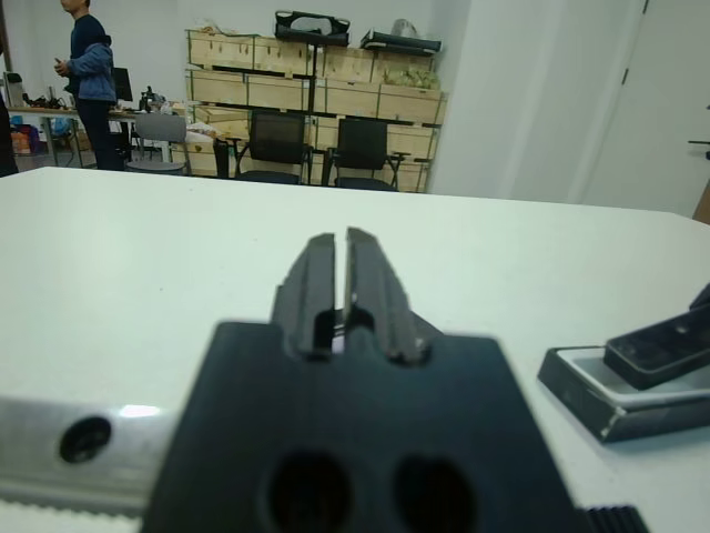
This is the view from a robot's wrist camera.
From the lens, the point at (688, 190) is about 2039 mm away.
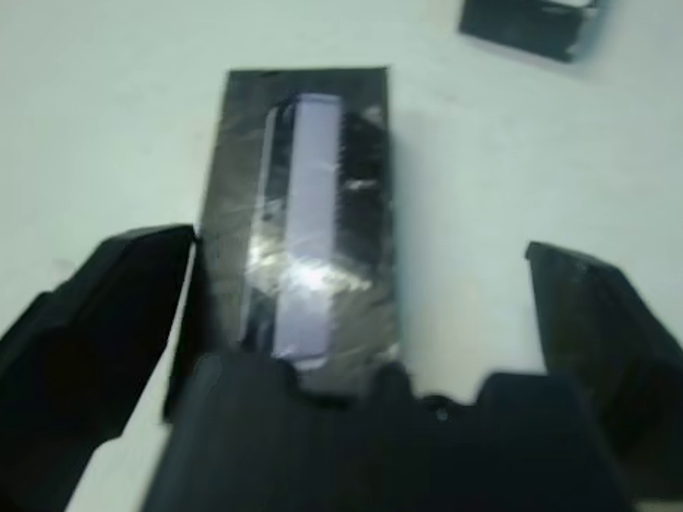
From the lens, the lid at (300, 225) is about 114 mm away.
